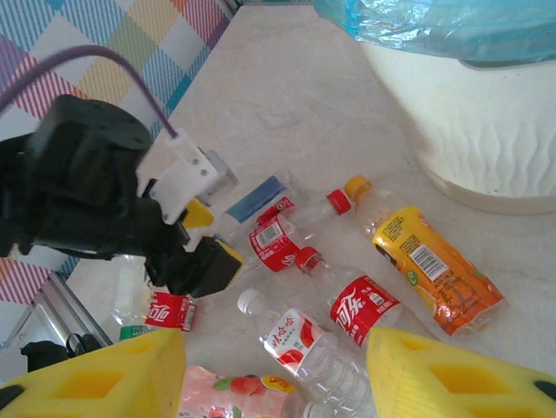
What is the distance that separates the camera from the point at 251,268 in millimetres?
509

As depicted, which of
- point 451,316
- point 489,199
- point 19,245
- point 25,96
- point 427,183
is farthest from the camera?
point 25,96

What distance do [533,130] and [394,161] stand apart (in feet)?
0.78

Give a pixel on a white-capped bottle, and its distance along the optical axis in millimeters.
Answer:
(300, 338), 372 millimeters

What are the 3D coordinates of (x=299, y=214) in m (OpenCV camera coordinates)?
(0.028, 0.006, 0.468)

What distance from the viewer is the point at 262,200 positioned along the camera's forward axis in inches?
19.13

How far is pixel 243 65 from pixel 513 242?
0.56 m

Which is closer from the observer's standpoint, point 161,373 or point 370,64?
point 161,373

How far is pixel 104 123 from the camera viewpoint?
25.0 centimetres

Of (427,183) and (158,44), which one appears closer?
(427,183)

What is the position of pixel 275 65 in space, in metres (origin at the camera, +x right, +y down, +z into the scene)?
(-0.005, -0.264, 0.659)

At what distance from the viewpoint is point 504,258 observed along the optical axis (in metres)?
0.37

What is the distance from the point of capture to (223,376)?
46.2cm

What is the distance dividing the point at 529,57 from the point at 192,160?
0.822ft

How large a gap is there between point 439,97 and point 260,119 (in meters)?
0.42

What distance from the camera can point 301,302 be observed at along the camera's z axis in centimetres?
45.4

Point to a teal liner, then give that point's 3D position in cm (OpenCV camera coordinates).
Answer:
(437, 23), at (7.4, -8.7, 16.8)

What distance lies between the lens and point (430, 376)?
6.5cm

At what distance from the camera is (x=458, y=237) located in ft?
1.30
